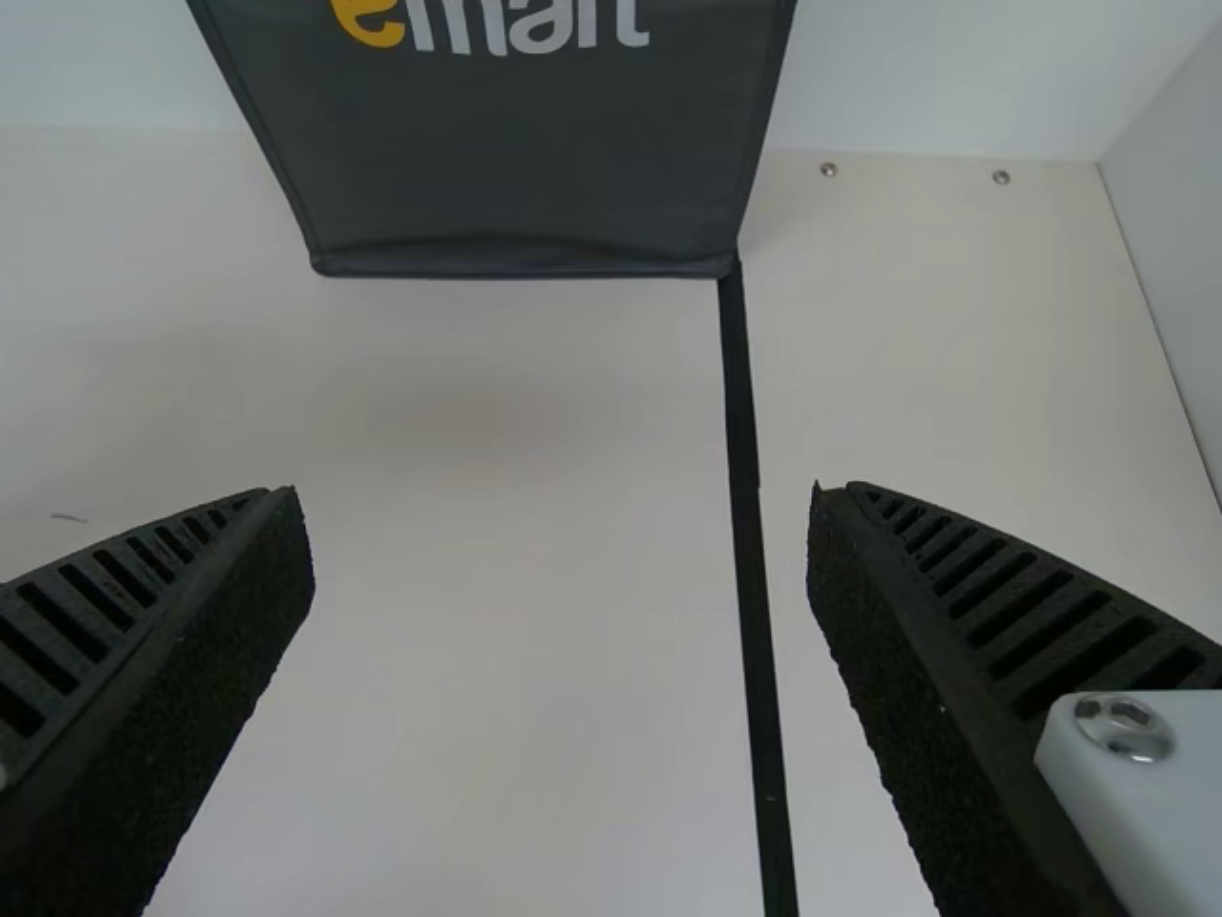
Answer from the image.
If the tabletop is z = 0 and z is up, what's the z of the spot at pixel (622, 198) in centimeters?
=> 7.7
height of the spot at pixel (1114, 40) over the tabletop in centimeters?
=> 10.3
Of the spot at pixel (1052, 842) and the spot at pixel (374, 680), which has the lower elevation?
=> spot at pixel (374, 680)
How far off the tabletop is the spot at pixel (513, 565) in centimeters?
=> 0.0
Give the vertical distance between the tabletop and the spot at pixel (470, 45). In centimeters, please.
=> 18.9
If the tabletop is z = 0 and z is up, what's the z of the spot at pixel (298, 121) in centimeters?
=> 13.2
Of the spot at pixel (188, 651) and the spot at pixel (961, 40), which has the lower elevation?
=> spot at pixel (961, 40)
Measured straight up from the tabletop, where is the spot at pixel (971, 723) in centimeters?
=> 35.9
